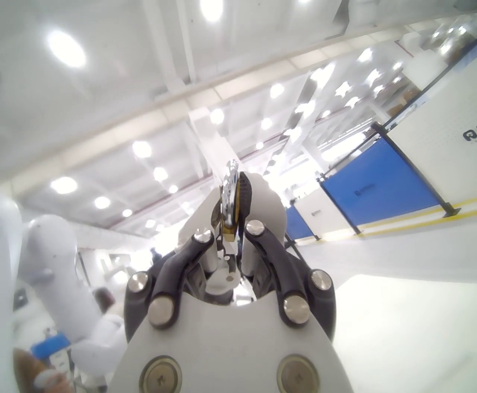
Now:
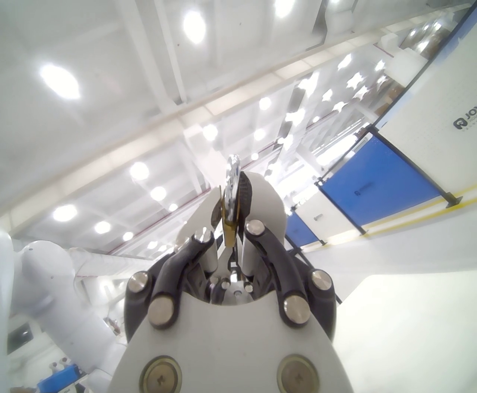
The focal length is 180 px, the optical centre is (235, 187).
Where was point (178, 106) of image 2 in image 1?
[186, 86]
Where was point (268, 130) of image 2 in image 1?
[276, 119]
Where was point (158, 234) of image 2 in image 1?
[157, 214]
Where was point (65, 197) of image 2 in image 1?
[66, 169]
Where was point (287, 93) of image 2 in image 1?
[300, 83]
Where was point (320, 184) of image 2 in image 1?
[322, 180]
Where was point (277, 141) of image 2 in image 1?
[284, 132]
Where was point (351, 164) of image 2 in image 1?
[356, 164]
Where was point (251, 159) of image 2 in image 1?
[255, 148]
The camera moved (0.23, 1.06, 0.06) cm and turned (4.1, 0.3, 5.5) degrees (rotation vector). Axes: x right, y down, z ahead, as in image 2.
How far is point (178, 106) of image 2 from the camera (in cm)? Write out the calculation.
Match in image 1: (186, 86)
Lens distortion: small
Corrected for the turn = (186, 86) rotated by (-4.1, -0.3, -5.5) degrees = (178, 107)
Parallax in y = 107 - 106 = 1 px, too small to triangulate
Depth by eye ≈ 346.2 cm
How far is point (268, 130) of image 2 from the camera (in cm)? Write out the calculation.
Match in image 1: (276, 119)
Lens distortion: small
Corrected for the turn = (276, 119) rotated by (-4.1, -0.3, -5.5) degrees = (268, 130)
Parallax in x = 268 - 268 = 0 px, too small to triangulate
Depth by eye ≈ 535.1 cm
